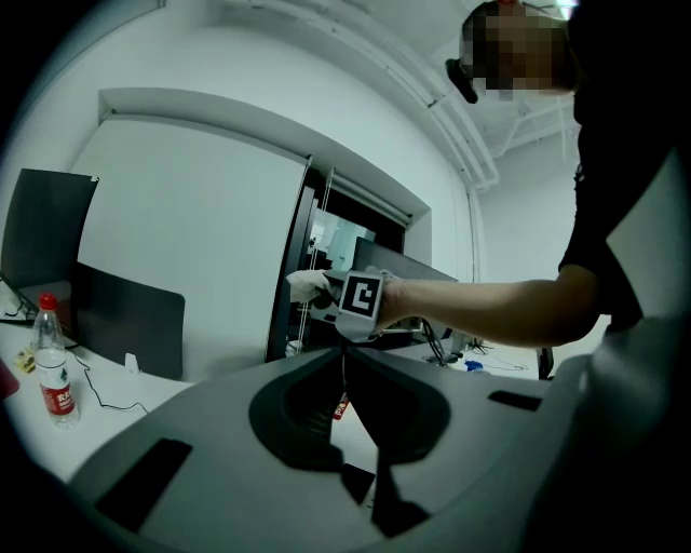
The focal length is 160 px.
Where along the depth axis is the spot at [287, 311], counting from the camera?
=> 28.5 inches
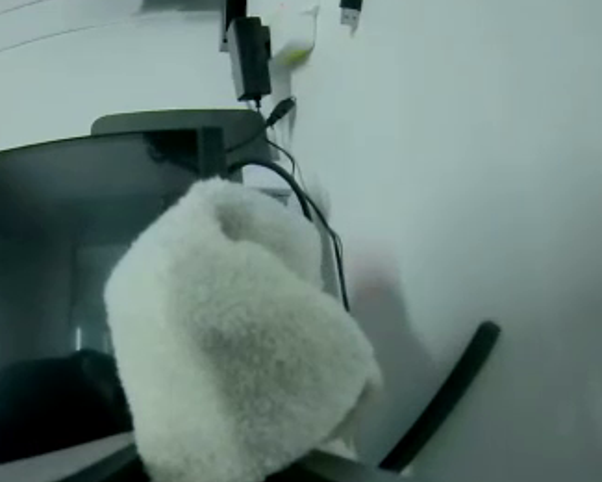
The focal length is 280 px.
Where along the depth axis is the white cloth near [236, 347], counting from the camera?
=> 2.6 inches
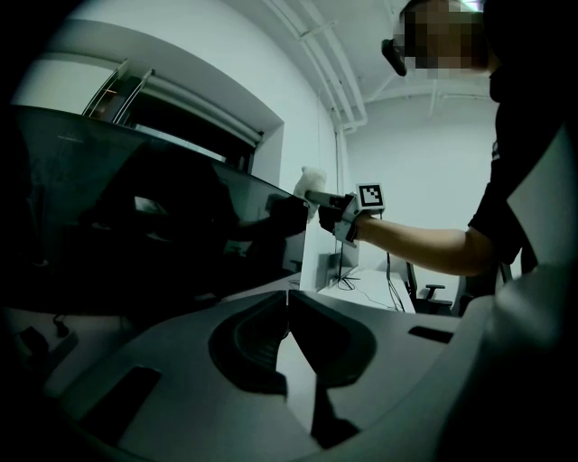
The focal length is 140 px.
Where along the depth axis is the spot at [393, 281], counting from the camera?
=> 42.3 inches
